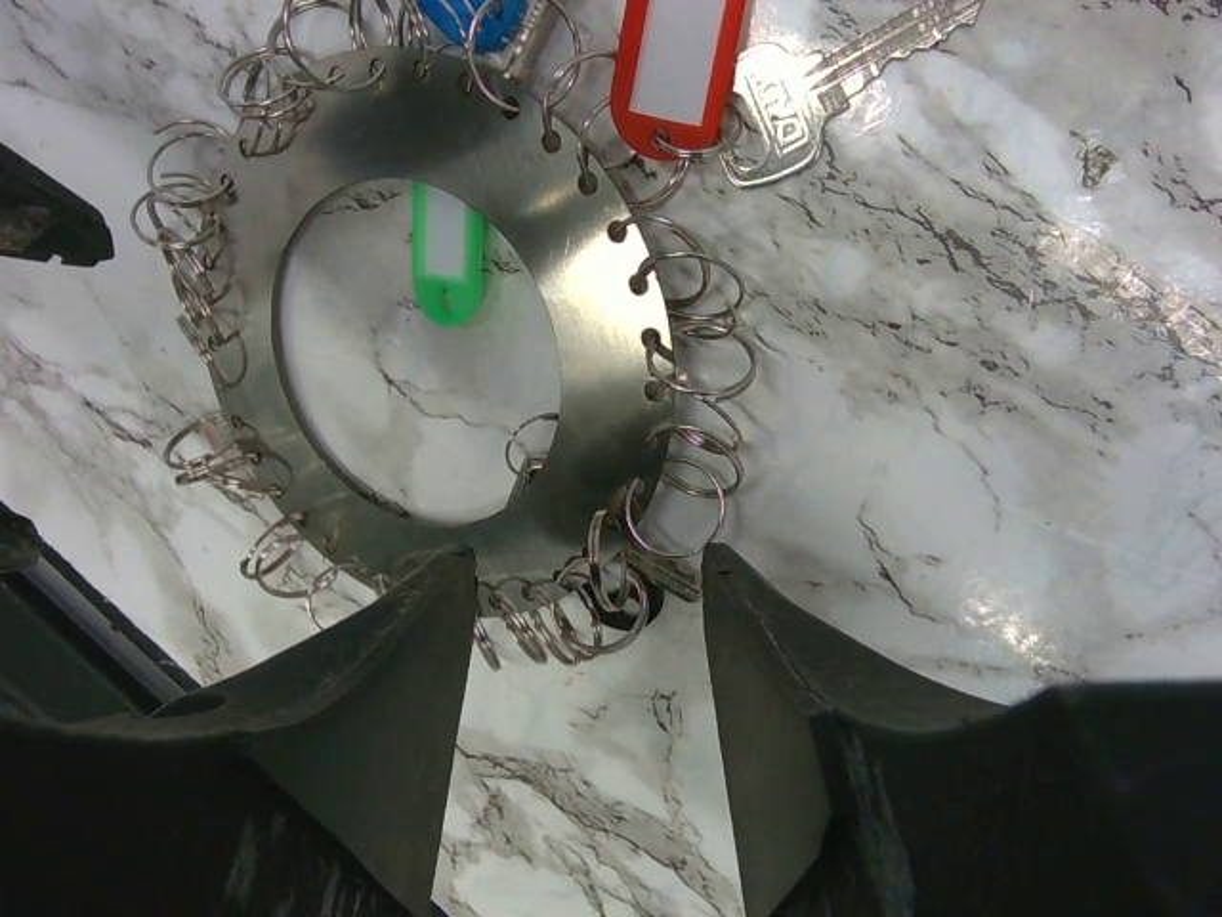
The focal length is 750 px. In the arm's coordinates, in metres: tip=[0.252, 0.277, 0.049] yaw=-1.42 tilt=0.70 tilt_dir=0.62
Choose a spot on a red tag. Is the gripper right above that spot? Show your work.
Red tag: pixel (678, 67)
Going straight down, the gripper lands at: (632, 518)
Offset right in the picture ≈ 0.011 m
Offset up in the picture ≈ 0.093 m
Picture right, in the arm's axes = (cos(yaw), sin(yaw)) = (cos(-1.42), sin(-1.42)) = (0.150, -0.989)
Picture up, in the arm's axes = (-sin(yaw), cos(yaw)) = (0.989, 0.150)
Move = offset right · picture right + offset up · picture up = 0.011 · (0.150, -0.989) + 0.093 · (0.989, 0.150) = (0.094, 0.003) m
New position = tip + move = (0.252, 0.277) + (0.094, 0.003) = (0.346, 0.280) m
Distance to move = √(0.094² + 0.003²) = 0.094 m
Lined up (within 0.02 m)? 0.094 ≥ 0.02, so no
